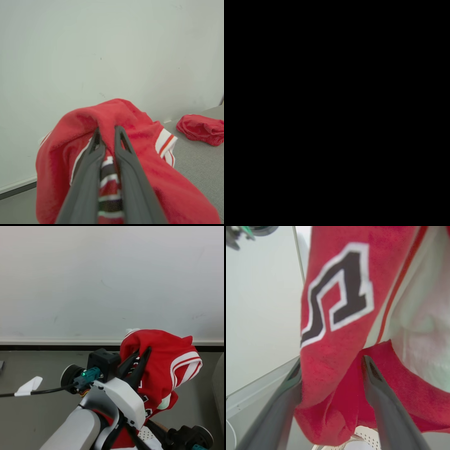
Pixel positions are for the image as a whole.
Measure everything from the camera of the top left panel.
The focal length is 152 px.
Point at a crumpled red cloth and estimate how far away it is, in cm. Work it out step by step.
Pixel: (204, 129)
Edge pixels: (202, 141), (208, 117)
Span in pixels = √((208 − 202)² + (141 − 117)²) = 25 px
True span ≈ 8.9 cm
Depth = focal length × true span ÷ span in pixels = 152 × 8.9 ÷ 25 = 54.1 cm
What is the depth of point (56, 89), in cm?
60.2
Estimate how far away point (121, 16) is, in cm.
61.2
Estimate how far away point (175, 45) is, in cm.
83.8
